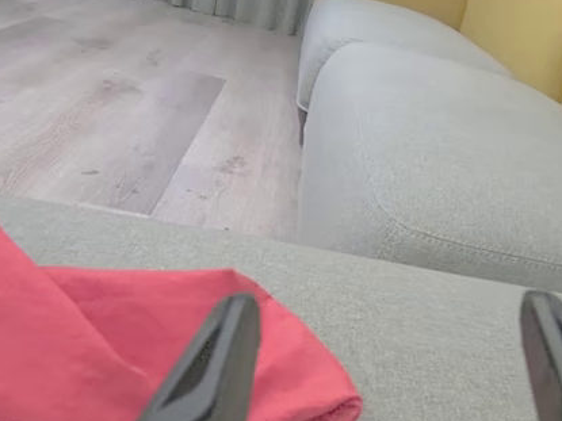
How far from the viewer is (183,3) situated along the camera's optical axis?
3.592m

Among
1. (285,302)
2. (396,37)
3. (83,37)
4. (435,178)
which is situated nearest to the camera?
(285,302)

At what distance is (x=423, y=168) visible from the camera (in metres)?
0.720

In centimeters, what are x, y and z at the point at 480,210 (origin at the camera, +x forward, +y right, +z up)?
(64.5, 19.9, 0.1)

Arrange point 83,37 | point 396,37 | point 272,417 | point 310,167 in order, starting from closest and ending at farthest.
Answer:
point 272,417 < point 310,167 < point 396,37 < point 83,37

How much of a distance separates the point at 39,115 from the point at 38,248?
136.3 cm

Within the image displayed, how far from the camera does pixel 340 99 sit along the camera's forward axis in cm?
112.5

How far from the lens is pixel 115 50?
93.28 inches

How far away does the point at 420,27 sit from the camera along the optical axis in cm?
208.4

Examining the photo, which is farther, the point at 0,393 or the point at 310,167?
the point at 310,167

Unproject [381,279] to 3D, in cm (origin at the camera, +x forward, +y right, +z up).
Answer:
(41.0, 6.3, -4.3)

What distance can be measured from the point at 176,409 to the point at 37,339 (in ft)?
0.489

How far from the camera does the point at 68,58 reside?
216.5 centimetres

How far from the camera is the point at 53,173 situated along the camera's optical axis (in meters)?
1.362

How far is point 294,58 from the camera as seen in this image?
2.962m

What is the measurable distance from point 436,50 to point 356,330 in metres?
1.483

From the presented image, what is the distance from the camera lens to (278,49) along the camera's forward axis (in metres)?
3.118

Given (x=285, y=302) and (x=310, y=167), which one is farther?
(x=310, y=167)

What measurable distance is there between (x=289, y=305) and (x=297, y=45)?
3057mm

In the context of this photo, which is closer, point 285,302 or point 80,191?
point 285,302

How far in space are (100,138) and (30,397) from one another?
144.2 cm

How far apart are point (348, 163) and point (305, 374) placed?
56.7 cm

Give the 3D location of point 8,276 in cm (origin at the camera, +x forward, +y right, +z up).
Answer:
(22.8, -8.7, -2.2)
